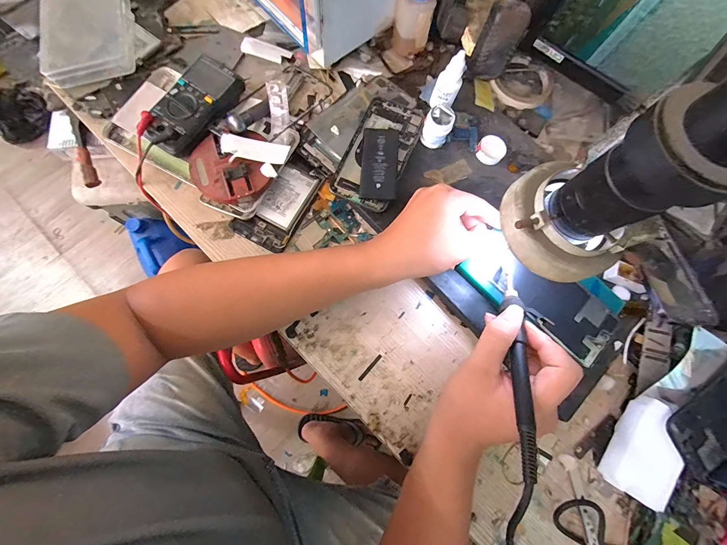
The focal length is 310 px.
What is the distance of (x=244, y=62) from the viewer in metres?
0.417

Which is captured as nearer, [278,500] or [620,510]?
[620,510]

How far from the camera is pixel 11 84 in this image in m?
1.155

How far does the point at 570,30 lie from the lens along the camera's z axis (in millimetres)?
343

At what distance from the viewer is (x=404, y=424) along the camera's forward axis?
33.5 cm

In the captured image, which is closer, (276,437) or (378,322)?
(378,322)

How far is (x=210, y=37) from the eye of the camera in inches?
16.43

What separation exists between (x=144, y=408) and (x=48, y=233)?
1.021 m

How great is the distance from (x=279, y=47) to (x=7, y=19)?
0.356 meters

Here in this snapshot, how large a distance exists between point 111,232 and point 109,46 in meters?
0.962

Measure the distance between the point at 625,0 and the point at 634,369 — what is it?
1.267 ft

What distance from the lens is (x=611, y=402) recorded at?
13.97 inches

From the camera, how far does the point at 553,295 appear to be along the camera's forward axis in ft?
1.123

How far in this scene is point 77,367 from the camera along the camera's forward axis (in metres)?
0.224

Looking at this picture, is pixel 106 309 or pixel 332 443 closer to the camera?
pixel 106 309

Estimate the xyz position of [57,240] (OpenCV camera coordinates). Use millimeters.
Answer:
(-1080, -113, 1080)

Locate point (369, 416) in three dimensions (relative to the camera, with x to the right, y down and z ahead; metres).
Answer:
(0.006, 0.157, 0.334)

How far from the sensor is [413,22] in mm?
409

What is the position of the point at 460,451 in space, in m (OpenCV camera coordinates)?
(0.085, 0.157, 0.269)

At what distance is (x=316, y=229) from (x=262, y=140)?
0.123 meters

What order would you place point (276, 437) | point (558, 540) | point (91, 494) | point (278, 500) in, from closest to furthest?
point (91, 494) < point (558, 540) < point (278, 500) < point (276, 437)

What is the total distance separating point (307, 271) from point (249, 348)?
30.99 inches

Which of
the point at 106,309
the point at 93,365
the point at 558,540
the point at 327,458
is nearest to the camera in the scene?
the point at 93,365
